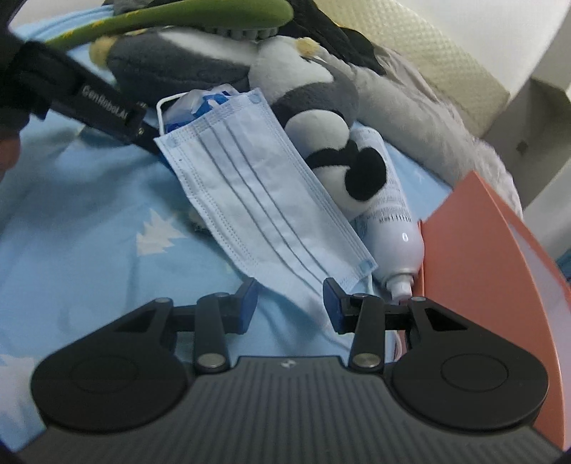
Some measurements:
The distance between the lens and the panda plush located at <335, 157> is 22.3 cm.
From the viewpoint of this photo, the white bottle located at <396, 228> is 21.9 cm away.
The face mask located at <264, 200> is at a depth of 18.9 cm.
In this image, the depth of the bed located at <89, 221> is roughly 14.0 cm.
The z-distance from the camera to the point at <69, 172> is 14.8 cm.
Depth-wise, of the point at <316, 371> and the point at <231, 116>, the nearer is the point at <316, 371>.
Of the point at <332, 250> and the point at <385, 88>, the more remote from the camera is the point at <385, 88>.
